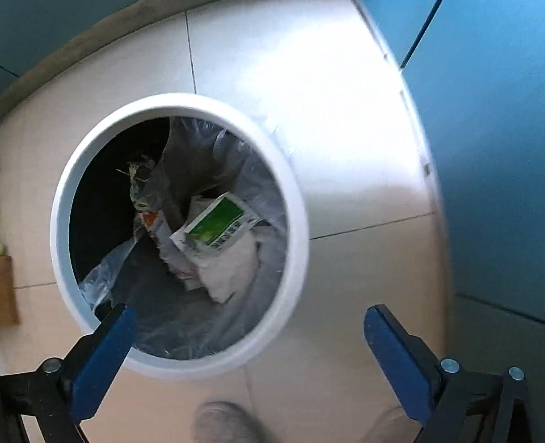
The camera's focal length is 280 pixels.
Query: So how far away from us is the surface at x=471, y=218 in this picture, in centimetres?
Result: 27.6 centimetres
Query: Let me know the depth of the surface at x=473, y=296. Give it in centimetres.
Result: 28.5 centimetres
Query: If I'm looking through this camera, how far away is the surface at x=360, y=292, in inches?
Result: 15.5 inches
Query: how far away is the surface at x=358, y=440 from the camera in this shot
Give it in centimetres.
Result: 37.6 centimetres
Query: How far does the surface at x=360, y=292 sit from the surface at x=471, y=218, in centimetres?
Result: 19.7 centimetres
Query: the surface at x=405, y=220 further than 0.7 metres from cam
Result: no
